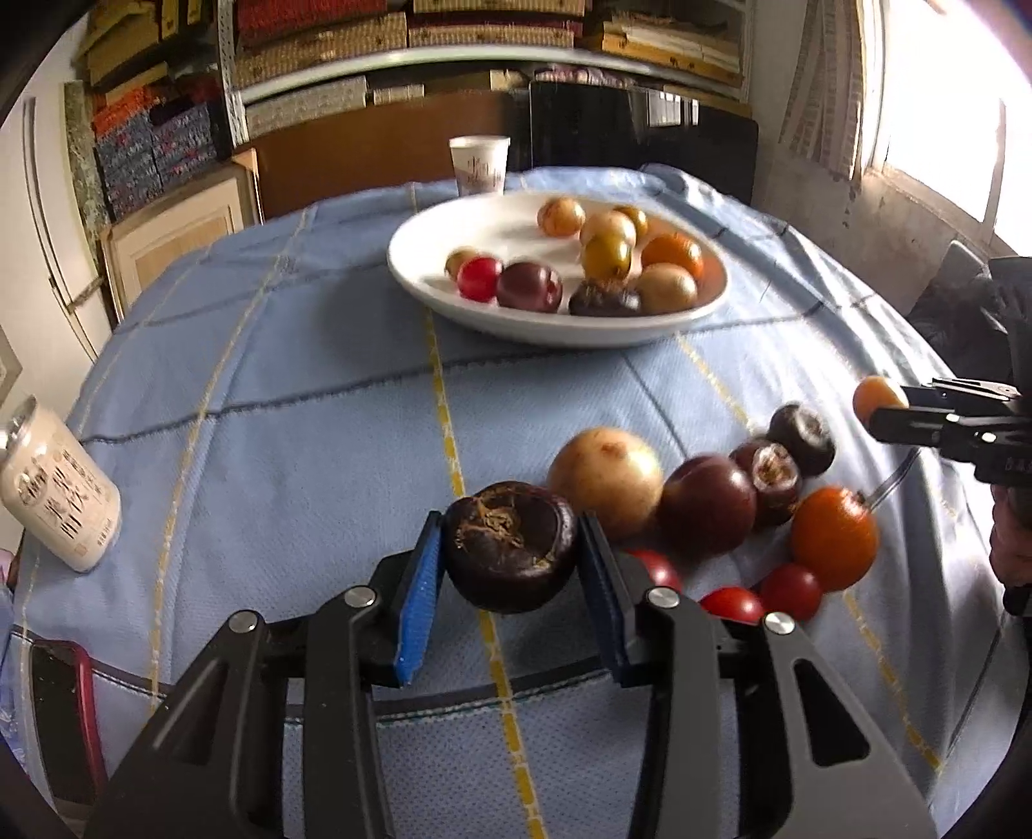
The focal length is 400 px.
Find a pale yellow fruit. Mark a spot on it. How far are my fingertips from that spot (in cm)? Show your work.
Where the fingertips would meet: pixel (509, 529), depth ≈ 13.1 cm
Pale yellow fruit: pixel (607, 481), depth ≈ 13.2 cm
Ahead = object depth - fingertip depth = 13.2 - 13.1 = 0.1 cm
Right of the fingertips ≈ 3.3 cm
Down from the fingertips ≈ -1.6 cm
Straight-line distance = √(ahead² + right² + down²) = √(0.1² + 3.3² + (-1.6)²) = 3.7 cm
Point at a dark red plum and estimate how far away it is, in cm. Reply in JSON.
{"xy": [707, 504], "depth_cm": 12.7}
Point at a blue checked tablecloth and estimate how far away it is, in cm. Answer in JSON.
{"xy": [291, 452], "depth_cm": 17.9}
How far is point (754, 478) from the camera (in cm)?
14.5
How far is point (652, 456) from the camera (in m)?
0.139
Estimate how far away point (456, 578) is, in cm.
10.4
